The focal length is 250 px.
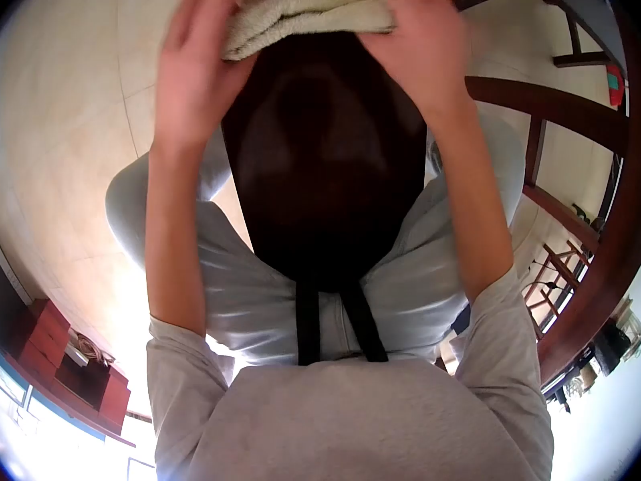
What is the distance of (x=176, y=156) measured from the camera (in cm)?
16.5

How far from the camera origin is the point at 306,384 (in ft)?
0.805

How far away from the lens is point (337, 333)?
333mm

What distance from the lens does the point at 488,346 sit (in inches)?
8.18

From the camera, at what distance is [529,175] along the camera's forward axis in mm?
645

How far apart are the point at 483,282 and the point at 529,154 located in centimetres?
77.9

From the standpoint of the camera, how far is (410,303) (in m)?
0.319

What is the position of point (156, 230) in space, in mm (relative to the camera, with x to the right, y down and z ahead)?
(-155, -10, 197)

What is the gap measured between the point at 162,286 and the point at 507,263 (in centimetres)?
38.7

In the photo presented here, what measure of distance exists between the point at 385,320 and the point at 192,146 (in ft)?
1.017

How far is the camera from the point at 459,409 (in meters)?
0.167

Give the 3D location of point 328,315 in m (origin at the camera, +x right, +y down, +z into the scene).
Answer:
(0.011, 0.105, 0.336)

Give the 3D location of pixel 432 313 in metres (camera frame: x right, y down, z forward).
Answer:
(0.168, 0.110, 0.335)

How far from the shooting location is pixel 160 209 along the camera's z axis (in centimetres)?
18.5

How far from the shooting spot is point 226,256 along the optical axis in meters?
0.293
